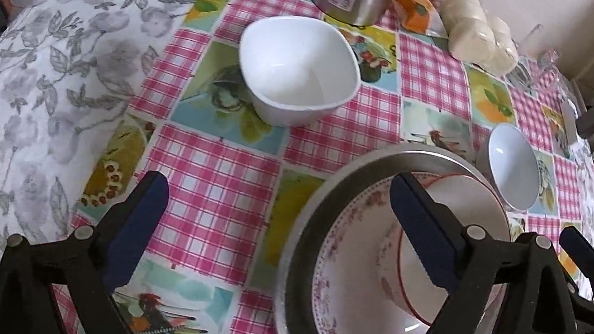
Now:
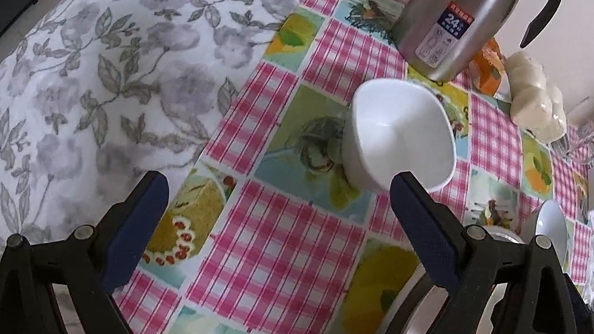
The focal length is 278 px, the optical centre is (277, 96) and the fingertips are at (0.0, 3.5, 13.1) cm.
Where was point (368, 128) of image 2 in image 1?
[265, 65]
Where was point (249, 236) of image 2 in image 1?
[167, 172]
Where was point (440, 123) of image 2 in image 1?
[341, 51]
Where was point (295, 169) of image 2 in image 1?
[206, 110]
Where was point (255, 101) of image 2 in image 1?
[172, 60]
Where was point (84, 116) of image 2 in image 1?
[39, 95]
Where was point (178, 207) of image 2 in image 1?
[109, 154]
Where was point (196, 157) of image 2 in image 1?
[123, 111]
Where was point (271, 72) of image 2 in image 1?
[187, 35]
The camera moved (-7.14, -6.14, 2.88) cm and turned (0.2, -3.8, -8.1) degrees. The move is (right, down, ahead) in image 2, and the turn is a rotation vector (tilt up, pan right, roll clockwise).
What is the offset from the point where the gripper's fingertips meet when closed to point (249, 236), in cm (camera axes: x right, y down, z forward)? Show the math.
Match in image 1: (167, 172)
Lens distortion: too large to triangulate
Depth by eye ≈ 21.4 cm
Right of the camera ≈ -2.3 cm
Down from the camera ≈ 11.8 cm
From the fingertips = (right, down, depth) - fingertips = (-2.3, 11.8, 21.4) - (0.0, 3.5, 13.1) = (-2.3, 8.3, 8.3) cm
Between the fingers? no
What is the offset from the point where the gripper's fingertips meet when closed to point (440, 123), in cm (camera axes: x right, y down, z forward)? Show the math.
Match in image 1: (341, 51)
Lens distortion: too large to triangulate
Depth by eye ≈ 23.8 cm
Right of the camera ≈ 16.0 cm
Down from the camera ≈ 2.6 cm
From the fingertips = (right, down, depth) - fingertips = (16.0, 2.6, 23.8) - (0.0, 3.5, 13.1) = (16.0, -0.9, 10.7) cm
Between the fingers? no
